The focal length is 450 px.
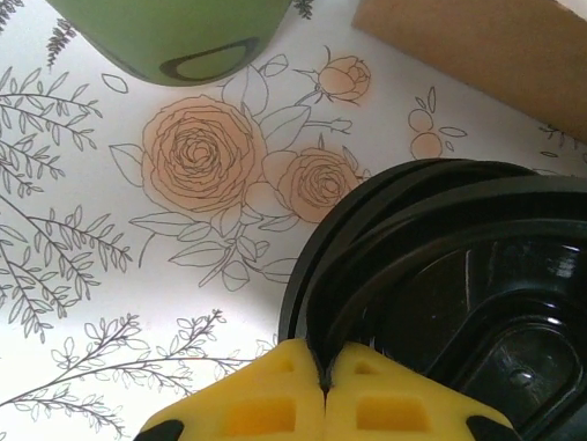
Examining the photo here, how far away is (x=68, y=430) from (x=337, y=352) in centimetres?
10.2

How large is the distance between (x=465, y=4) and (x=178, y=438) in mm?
130

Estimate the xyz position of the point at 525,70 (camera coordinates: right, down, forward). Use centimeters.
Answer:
(7.7, -5.0, 14.3)

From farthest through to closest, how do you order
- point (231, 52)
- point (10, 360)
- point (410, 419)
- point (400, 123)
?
point (400, 123)
point (10, 360)
point (231, 52)
point (410, 419)

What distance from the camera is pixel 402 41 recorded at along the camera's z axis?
15.6cm

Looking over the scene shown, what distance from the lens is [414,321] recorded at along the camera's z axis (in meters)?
0.111

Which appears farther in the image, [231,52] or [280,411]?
[231,52]

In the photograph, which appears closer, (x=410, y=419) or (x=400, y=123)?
(x=410, y=419)

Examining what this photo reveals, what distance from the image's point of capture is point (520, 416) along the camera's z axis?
11.6 centimetres

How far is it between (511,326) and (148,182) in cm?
11.5

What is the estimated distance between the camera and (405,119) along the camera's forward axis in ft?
0.535

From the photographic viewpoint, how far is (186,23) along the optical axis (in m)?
0.088

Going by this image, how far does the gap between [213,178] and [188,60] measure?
0.047m

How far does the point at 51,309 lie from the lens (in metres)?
0.143

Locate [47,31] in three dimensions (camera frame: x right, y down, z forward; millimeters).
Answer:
(-79, -61, 145)

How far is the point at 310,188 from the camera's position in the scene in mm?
156

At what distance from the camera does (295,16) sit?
15.7 centimetres
